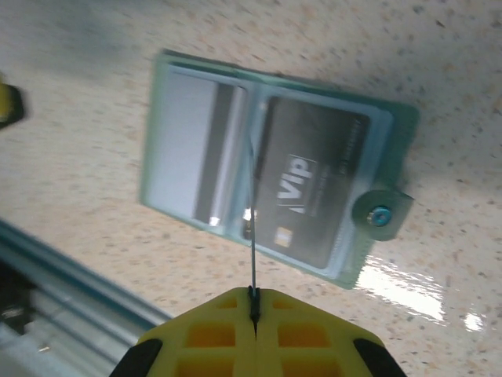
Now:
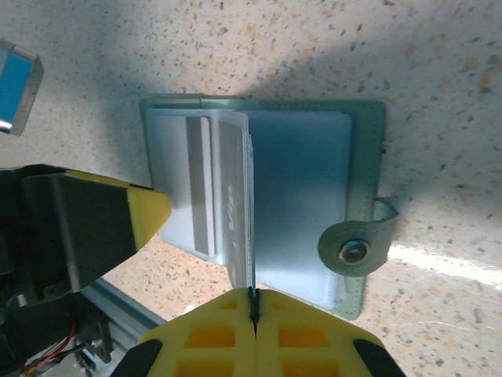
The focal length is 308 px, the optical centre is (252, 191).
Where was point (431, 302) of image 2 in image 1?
[414, 270]
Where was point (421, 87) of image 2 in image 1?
[449, 98]
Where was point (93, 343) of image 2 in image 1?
[5, 313]
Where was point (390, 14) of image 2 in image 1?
[439, 34]
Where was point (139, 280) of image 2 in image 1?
[93, 242]
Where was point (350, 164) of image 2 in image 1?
[377, 150]
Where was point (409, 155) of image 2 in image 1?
[425, 151]
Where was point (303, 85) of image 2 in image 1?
[346, 73]
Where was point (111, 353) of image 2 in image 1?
[27, 325]
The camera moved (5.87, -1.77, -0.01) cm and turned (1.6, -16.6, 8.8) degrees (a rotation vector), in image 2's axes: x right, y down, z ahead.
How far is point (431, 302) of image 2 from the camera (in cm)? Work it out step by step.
In image 1: (414, 270)
Lens distortion: small
Without the rotation = (414, 270) rotated by (-1.6, 16.6, -8.8) degrees = (570, 260)
Parallax in x = 570 − 431 = 139 px
Pixels from centre = 570 − 252 = 318 px
Depth = (focal length × move right − pixels from centre × move ahead) / parallax = (308 × 5.87 − 318 × (-0.01)) / 139 = (1807.96 − (-3.18)) / 139 = 1811.14 / 139 = 13.0 cm
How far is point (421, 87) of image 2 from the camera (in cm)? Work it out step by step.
In image 1: (449, 98)
Lens distortion: small
Without the rotation = (449, 98) rotated by (-1.6, 16.6, -8.8) degrees = (582, 39)
Parallax in x = 582 − 421 = 161 px
Pixels from centre = 582 − 252 = 330 px
Depth = (focal length × move right − pixels from centre × move ahead) / parallax = (308 × 5.87 − 330 × (-0.01)) / 161 = (1807.96 − (-3.3)) / 161 = 1811.26 / 161 = 11.3 cm
